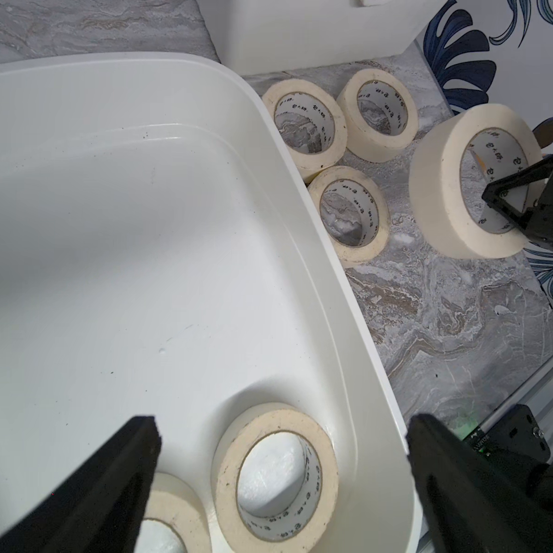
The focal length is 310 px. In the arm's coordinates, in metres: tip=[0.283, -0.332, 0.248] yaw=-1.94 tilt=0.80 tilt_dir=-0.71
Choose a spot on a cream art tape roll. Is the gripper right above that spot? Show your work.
Cream art tape roll: pixel (291, 531)
Spot straight below the gripper: (207, 380)
Gap right in the picture ~ 0.075 m
Gap up in the picture ~ -0.117 m
Picture right, in the arm's axes = (cos(yaw), sin(yaw)) = (cos(-1.94), sin(-1.94)) = (-0.361, -0.933)
Picture up, in the arm's axes = (-sin(yaw), cos(yaw)) = (0.933, -0.361)
Move = gap right * picture right + gap up * picture up = 0.075 * (-0.361, -0.933) + (-0.117) * (0.933, -0.361) = (-0.136, -0.028) m
Goal = tip + move = (0.283, -0.332) + (-0.136, -0.028) = (0.147, -0.360) m
Distance to move = sqrt((-0.136)**2 + (-0.028)**2) = 0.139 m
Lined up (within 0.02 m)? 0.139 >= 0.02, so no
